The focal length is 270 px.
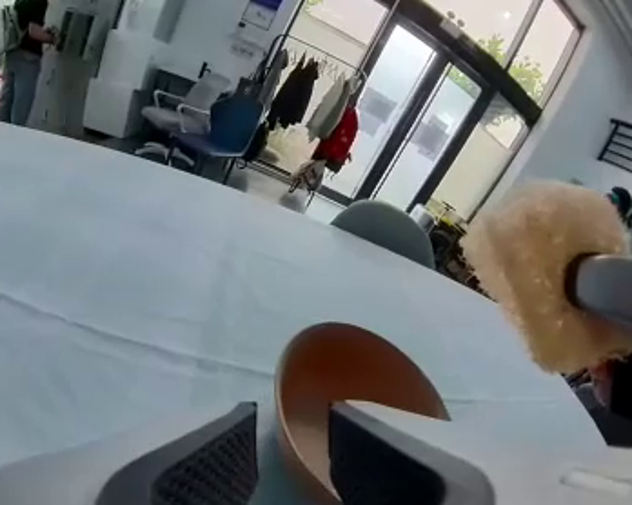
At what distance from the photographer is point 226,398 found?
0.500ft

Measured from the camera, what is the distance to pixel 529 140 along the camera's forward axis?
11.098 ft

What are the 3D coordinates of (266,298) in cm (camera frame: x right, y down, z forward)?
(-4.6, 4.3, 24.8)

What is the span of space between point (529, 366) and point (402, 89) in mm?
3526

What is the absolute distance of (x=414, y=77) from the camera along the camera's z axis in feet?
9.905

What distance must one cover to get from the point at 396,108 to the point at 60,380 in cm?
379.6

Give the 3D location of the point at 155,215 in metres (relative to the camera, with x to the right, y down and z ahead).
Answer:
(-0.173, -0.042, 0.267)

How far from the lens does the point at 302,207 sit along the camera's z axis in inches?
114.21

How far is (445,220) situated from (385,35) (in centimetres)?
236.7

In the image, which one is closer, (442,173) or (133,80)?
(133,80)

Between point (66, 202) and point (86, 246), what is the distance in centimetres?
7.6

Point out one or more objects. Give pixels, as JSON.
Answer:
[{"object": "scrubber", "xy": [545, 273]}]

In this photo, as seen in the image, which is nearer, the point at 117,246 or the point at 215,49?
the point at 117,246

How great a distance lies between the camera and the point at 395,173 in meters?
3.637

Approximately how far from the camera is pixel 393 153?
347.4 cm

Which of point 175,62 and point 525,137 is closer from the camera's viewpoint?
point 175,62

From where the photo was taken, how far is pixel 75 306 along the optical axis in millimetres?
144

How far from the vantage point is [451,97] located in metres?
3.189
